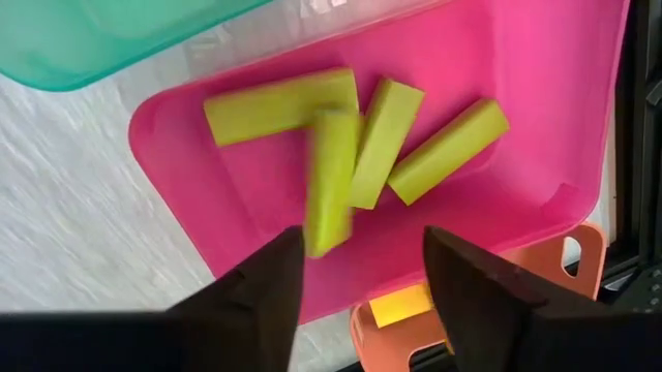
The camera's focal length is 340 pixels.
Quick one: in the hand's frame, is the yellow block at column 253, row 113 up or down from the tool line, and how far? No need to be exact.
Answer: up 3 cm
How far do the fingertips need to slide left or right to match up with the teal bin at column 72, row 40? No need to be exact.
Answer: left 13 cm
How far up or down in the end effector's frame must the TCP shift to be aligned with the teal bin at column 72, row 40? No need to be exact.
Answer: up 6 cm
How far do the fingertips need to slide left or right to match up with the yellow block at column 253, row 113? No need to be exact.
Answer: left 5 cm
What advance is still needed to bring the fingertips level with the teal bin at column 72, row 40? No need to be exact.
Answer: 7 cm
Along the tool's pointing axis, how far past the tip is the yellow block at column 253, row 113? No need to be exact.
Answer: 7 cm
